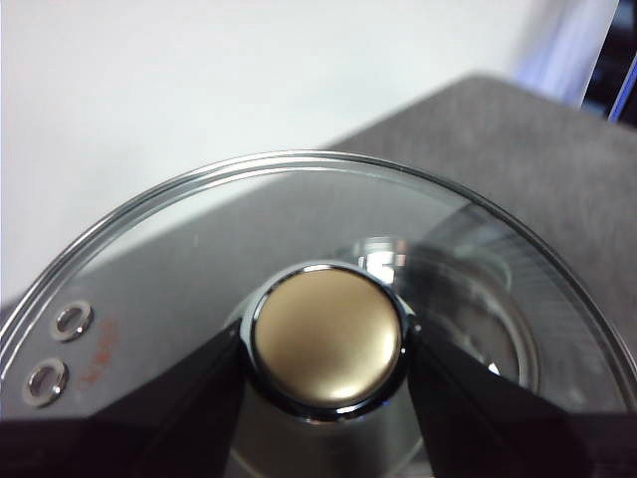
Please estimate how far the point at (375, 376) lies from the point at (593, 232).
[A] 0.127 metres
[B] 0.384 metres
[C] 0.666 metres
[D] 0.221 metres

C

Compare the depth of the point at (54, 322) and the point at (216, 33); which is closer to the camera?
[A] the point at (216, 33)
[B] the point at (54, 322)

B

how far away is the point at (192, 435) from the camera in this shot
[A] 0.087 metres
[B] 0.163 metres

A

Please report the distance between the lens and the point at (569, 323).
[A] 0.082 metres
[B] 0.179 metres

B

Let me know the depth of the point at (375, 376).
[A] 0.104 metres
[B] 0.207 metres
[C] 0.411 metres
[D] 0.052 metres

A

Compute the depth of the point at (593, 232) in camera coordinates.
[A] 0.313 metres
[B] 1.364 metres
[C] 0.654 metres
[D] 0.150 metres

C

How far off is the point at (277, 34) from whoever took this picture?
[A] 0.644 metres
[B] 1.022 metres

A

